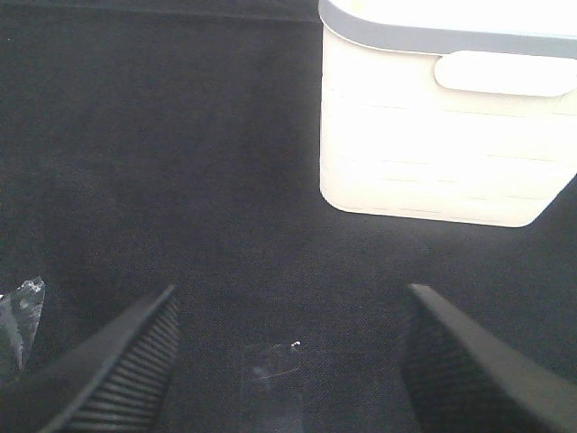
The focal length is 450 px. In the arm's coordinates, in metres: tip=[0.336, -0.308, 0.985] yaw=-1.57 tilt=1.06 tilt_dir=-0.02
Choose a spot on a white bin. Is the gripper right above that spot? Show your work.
White bin: at (442, 135)
Spot straight below the gripper: below the image
Offset right in the image ≈ 0.124 m
Offset up in the image ≈ 0.204 m
Image right, in the arm's axes = (cos(yaw), sin(yaw)) = (cos(-1.57), sin(-1.57)) = (0.001, -1.000)
Image up, in the arm's axes = (-sin(yaw), cos(yaw)) = (1.000, 0.001)
Move = offset right · image right + offset up · image up = 0.124 · (0.001, -1.000) + 0.204 · (1.000, 0.001) = (0.204, -0.124) m
New position = tip + move = (0.336, -0.308) + (0.204, -0.124) = (0.540, -0.432) m
Length of the move = √(0.204² + (-0.124)²) = 0.239 m
Lined up (within 0.02 m)? 0.239 ≥ 0.02, so no
